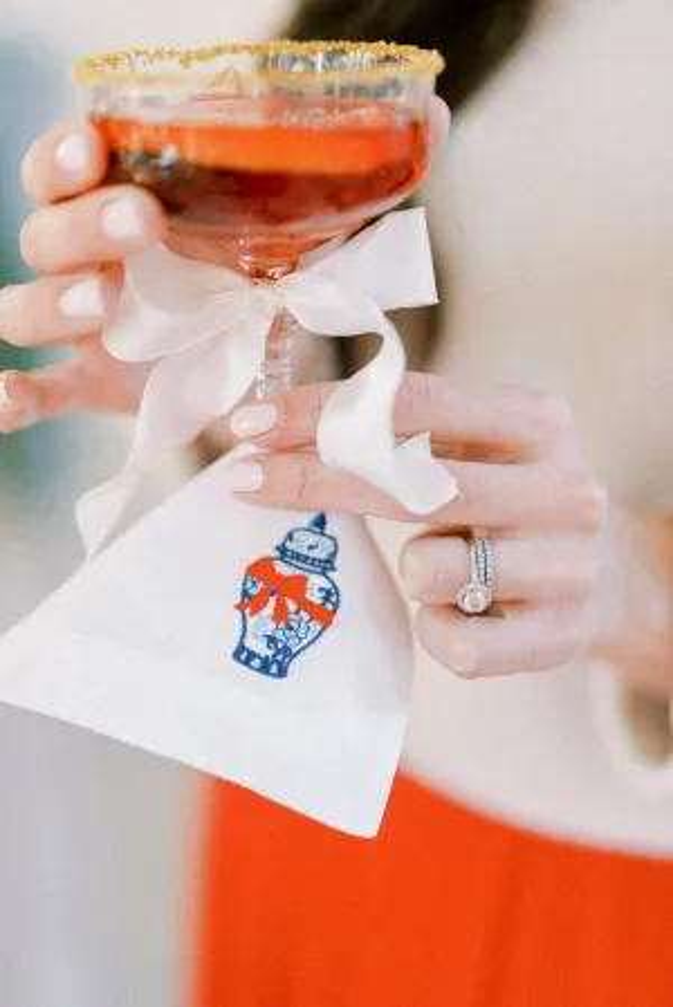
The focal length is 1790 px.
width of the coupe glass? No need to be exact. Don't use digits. Eighty-five millimetres
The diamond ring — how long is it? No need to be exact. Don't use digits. Twenty-one millimetres
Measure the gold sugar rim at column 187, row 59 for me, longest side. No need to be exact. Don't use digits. Ninety-two millimetres
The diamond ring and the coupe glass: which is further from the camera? The diamond ring
